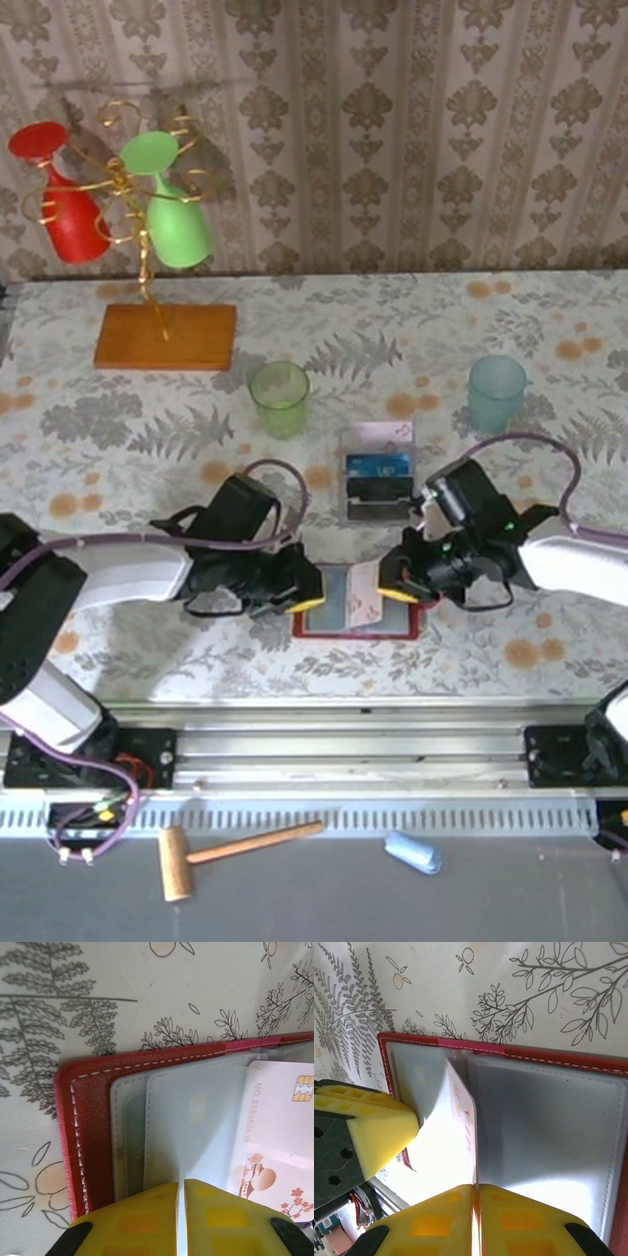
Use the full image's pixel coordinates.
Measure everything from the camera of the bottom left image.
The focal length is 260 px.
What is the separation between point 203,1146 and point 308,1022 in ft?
0.311

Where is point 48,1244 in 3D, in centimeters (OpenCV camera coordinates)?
(-3.1, 4.3, 7.6)

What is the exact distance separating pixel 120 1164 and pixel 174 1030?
0.043 meters

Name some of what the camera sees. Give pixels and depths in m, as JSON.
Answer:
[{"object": "pale pink credit card", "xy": [292, 1132], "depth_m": 0.110}, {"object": "grey pocket sleeve", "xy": [184, 1132], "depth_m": 0.090}]

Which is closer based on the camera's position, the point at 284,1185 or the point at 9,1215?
the point at 9,1215

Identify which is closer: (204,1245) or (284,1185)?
(204,1245)

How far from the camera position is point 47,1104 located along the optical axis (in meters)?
0.060

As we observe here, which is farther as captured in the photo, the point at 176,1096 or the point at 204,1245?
the point at 176,1096

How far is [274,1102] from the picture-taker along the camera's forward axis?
106 mm

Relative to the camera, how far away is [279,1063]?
0.099 meters

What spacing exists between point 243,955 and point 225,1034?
0.086 ft

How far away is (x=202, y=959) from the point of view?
7.3 cm

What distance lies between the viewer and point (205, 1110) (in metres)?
0.094

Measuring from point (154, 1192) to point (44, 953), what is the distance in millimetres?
68

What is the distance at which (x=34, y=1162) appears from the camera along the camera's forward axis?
0.209 feet

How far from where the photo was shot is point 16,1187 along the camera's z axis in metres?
0.063

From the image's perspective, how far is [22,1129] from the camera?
0.194 feet

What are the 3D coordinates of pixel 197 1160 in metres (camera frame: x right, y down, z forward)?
(0.016, 0.025, 0.101)
